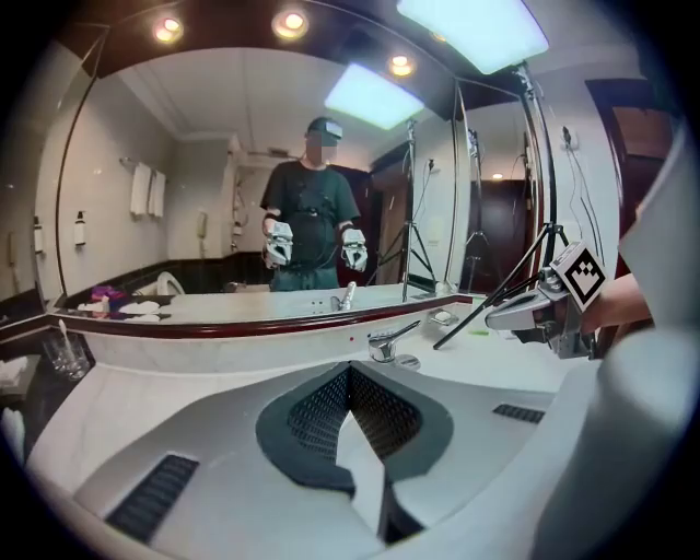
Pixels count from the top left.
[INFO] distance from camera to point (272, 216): 0.76m
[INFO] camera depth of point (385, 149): 1.47m
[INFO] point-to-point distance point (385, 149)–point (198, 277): 2.31m
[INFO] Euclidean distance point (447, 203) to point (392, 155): 1.04m
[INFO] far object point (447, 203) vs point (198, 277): Point (198, 277)
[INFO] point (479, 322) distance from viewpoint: 0.53m
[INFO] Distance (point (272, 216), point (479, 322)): 1.04m
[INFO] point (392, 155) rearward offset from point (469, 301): 0.93m
